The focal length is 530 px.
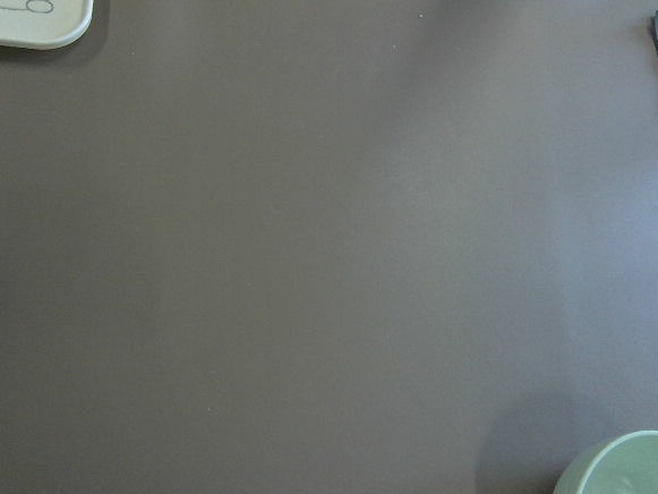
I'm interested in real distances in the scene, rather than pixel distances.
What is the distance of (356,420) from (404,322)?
0.08 metres

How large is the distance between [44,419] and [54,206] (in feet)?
0.44

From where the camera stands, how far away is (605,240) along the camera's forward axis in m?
0.44

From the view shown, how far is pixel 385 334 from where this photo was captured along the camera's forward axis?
14.58 inches

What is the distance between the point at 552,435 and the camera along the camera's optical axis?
378 millimetres

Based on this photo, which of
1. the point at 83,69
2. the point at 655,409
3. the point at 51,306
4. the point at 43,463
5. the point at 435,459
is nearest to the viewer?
the point at 43,463

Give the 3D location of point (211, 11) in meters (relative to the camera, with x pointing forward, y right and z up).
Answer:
(0.415, -0.092, 0.184)

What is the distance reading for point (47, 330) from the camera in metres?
0.32

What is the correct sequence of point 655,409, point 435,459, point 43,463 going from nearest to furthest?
point 43,463
point 435,459
point 655,409

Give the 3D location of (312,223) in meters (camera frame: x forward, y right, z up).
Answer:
(0.382, -0.012, 0.017)

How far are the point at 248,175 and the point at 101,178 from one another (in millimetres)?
100

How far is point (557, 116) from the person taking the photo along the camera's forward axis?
46.8 cm

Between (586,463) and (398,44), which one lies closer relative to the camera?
(586,463)

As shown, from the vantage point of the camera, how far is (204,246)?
358 mm

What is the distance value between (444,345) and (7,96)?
1.145 ft

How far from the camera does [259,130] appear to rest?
15.52 inches

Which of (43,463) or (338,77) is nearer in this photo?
(43,463)

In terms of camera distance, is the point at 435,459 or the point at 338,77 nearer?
the point at 435,459

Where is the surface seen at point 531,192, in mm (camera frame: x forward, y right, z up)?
(437, 166, 45)

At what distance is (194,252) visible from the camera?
1.165ft

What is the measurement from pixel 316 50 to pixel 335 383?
262 mm

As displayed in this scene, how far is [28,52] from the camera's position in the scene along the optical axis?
0.37 m

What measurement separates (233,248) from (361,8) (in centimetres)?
24.1
